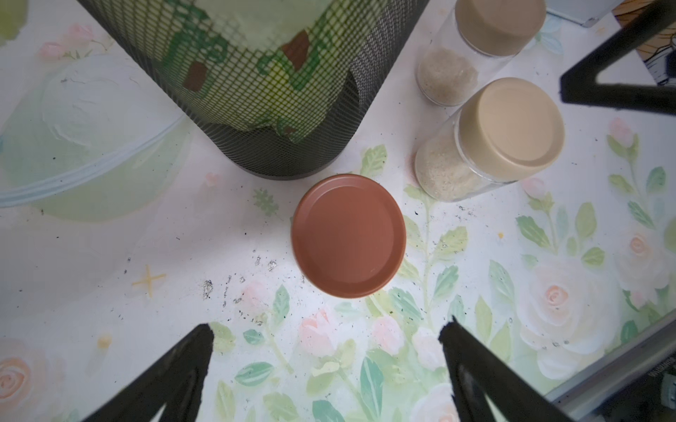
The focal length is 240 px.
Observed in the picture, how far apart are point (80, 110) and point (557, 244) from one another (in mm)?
600

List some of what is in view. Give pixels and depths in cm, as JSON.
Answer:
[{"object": "red-lidded jar", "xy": [348, 235], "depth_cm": 16.1}, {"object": "bin", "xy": [292, 156], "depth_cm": 21.6}]

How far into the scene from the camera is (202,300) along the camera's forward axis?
24.9 centimetres

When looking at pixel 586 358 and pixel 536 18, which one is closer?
pixel 536 18

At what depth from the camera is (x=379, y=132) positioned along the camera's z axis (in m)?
0.31

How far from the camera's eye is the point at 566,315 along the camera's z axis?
0.29 m

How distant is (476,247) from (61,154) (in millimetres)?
491

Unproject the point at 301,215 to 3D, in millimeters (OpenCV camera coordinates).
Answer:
(-20, 7, 162)

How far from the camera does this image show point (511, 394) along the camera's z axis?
0.06 meters

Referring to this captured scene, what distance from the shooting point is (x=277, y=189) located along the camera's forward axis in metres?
0.28

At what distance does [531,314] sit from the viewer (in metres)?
0.28

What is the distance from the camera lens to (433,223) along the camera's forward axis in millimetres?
290

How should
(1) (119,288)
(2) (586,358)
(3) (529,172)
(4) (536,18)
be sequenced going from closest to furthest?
(3) (529,172)
(4) (536,18)
(1) (119,288)
(2) (586,358)

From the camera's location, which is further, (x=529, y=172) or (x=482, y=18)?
(x=482, y=18)

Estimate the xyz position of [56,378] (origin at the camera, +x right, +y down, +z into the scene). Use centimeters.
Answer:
(-25.8, 15.4, 22.3)

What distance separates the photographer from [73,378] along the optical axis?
224mm

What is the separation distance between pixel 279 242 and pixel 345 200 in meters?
0.13

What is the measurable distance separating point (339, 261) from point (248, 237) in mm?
146
